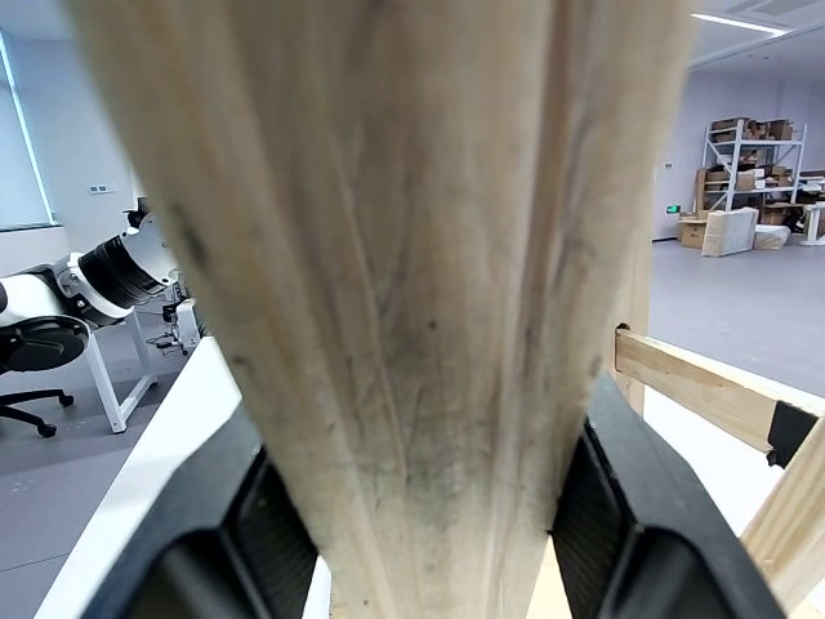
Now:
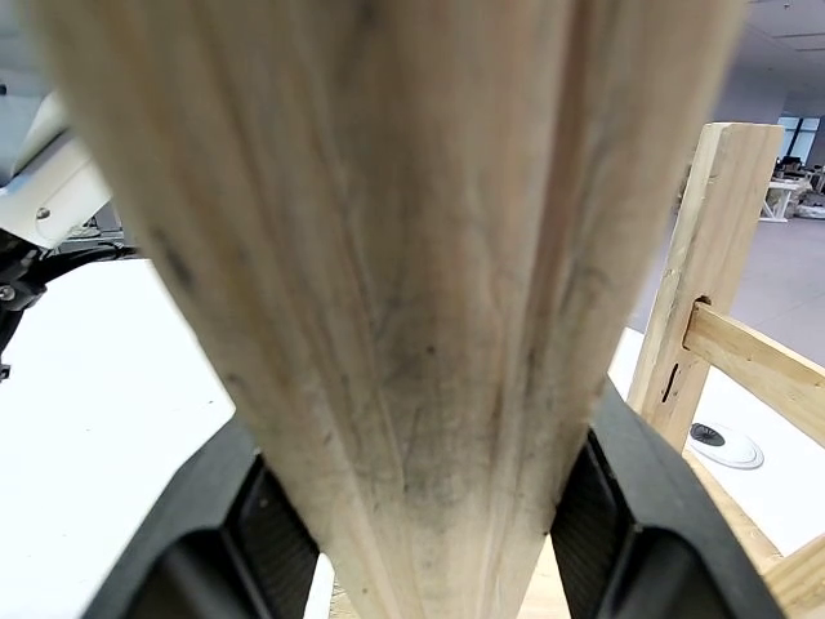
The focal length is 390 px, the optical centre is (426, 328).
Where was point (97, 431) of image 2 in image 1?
hidden
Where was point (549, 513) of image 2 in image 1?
on the gripper
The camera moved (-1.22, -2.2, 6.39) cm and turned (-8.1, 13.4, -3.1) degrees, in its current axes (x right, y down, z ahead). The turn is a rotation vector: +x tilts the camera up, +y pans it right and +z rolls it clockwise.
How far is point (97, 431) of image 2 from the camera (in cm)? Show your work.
Match in image 1: hidden, so can't triangulate
Estimated depth ≈ 31.3 cm
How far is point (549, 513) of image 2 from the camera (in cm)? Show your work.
Match in image 1: it moves with the camera, so can't triangulate
Estimated depth ≈ 6.9 cm
